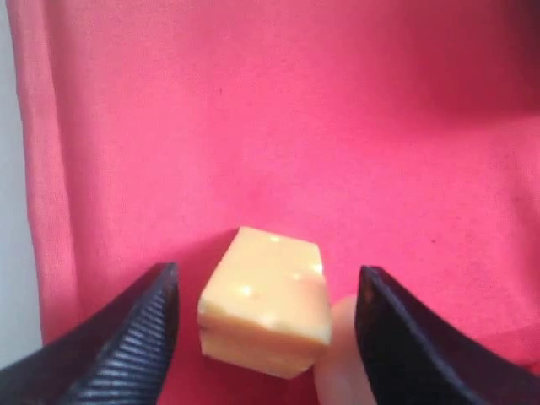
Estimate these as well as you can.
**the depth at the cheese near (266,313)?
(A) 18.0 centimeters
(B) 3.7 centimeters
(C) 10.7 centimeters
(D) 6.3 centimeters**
(C) 10.7 centimeters

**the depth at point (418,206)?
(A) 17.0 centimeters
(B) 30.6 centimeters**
(A) 17.0 centimeters

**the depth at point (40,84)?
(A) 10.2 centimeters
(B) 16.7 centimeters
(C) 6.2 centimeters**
(B) 16.7 centimeters

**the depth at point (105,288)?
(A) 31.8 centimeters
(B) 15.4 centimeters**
(B) 15.4 centimeters

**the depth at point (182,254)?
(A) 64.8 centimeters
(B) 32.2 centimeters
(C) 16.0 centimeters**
(C) 16.0 centimeters

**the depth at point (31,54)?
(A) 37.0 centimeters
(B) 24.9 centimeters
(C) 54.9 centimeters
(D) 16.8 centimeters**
(D) 16.8 centimeters

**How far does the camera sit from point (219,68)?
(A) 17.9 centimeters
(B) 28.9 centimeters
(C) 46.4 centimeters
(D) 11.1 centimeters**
(A) 17.9 centimeters

